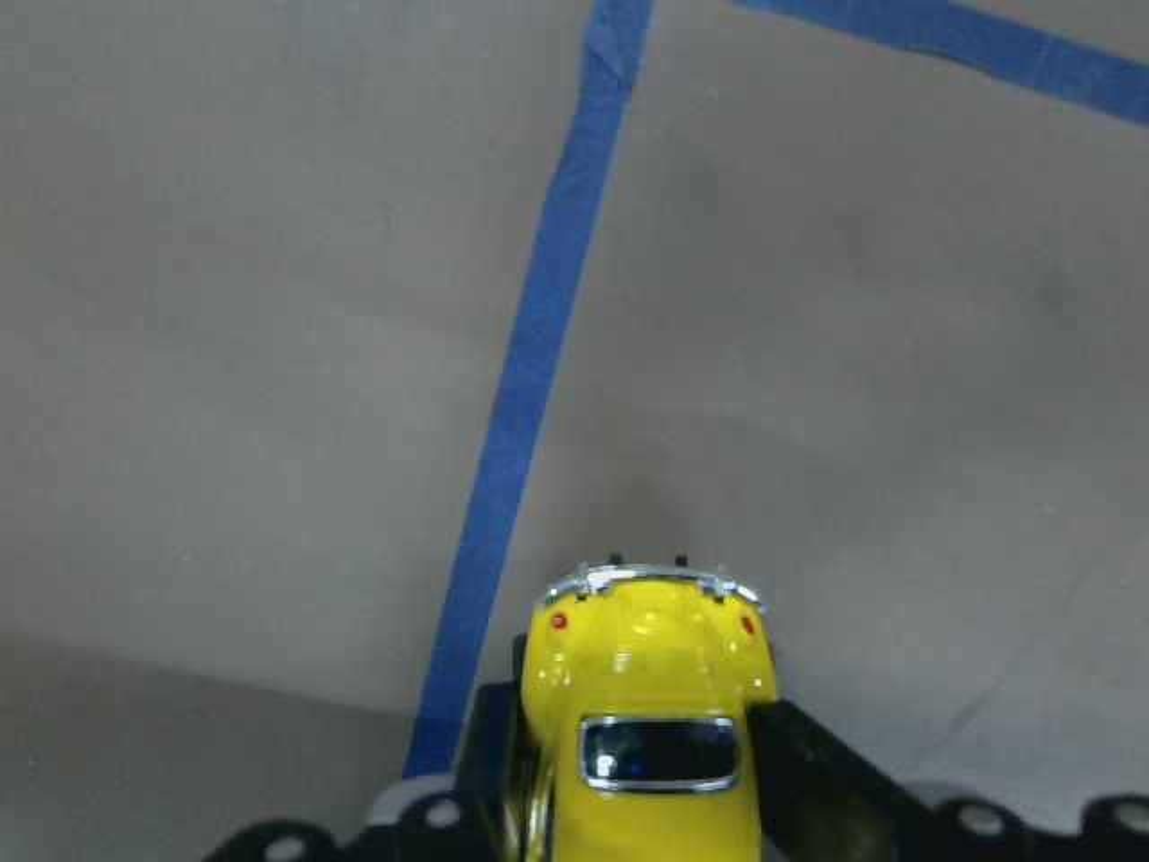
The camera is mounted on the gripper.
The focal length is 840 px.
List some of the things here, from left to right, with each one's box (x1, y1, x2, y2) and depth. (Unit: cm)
1. blue tape: [404, 0, 652, 778]; 15.0 cm
2. blue tape: [736, 0, 1149, 124]; 15.4 cm

